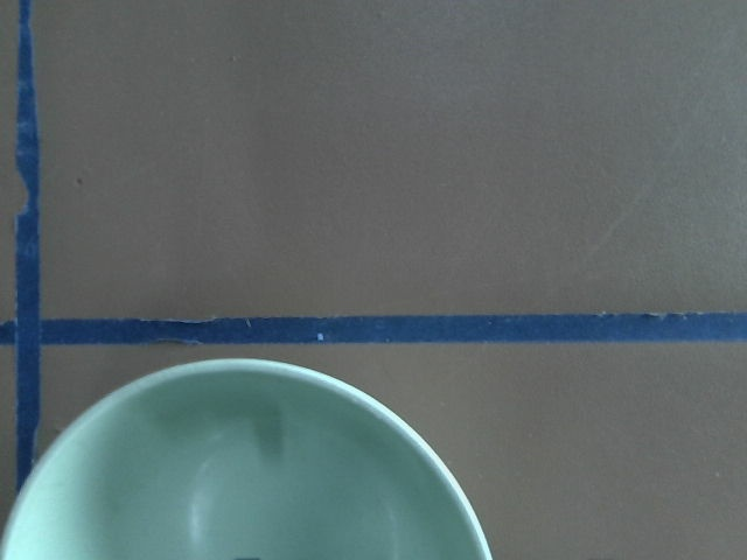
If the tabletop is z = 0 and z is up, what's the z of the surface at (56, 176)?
~0.0 inches
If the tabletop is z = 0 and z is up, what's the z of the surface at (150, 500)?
~0.8 inches
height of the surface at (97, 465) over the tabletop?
~1.4 inches
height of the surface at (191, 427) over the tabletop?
~0.7 inches
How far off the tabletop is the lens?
~7.7 inches
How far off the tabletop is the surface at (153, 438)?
~1.0 inches
